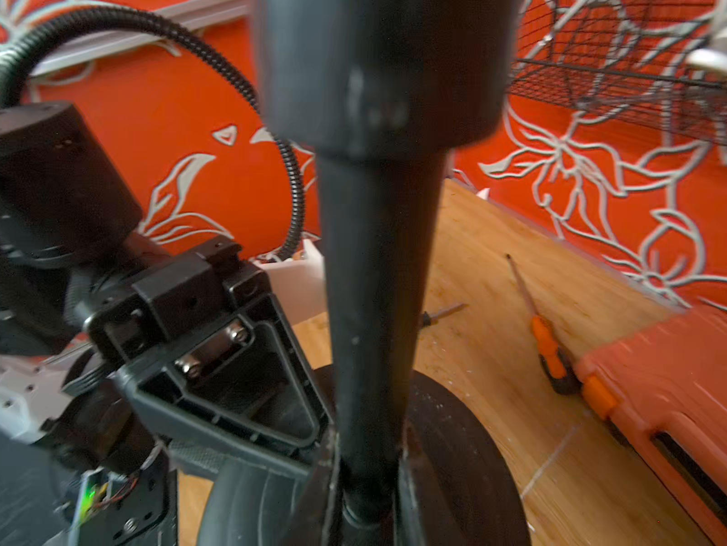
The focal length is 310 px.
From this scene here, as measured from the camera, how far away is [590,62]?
0.427 m

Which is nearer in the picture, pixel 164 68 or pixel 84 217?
pixel 84 217

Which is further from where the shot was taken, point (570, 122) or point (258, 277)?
point (570, 122)

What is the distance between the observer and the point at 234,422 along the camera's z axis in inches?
4.59

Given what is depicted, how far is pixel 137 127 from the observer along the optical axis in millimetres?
512

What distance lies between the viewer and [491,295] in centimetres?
52.3

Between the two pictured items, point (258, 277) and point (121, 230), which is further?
point (121, 230)

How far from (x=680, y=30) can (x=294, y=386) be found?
0.538 metres

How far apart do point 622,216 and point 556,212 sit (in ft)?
0.381

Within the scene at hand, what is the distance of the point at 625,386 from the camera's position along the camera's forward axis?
1.092 feet

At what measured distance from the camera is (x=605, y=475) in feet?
1.086

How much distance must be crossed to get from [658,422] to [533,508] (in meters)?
0.152

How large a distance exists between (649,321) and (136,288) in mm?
597

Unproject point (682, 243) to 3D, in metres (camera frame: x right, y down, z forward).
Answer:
(0.458, -0.040, 0.425)

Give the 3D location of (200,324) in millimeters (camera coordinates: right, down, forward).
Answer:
(-70, 21, 134)

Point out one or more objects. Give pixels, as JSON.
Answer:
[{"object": "pole", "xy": [374, 307]}]

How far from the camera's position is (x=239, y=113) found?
22.44 inches

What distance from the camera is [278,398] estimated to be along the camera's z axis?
0.437 feet
